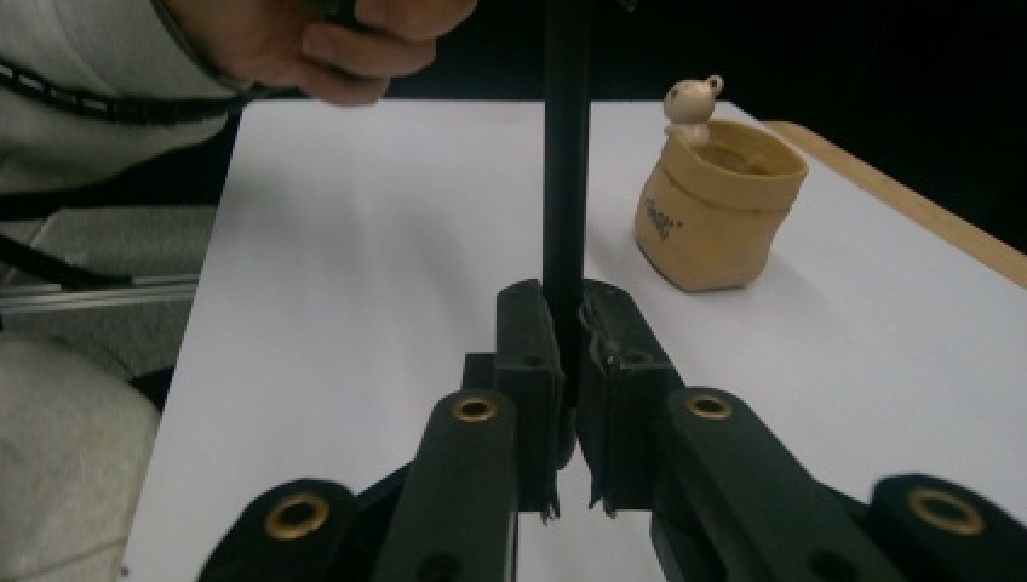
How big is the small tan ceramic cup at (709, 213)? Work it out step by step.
True size ≈ 10.3 cm
Edge pixels: (677, 285), (750, 126)
Apparent size = √((750 - 677)² + (285 - 126)²) = 175 px
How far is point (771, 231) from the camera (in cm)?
28.4
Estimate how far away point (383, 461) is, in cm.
20.2
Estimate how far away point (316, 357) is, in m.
0.24
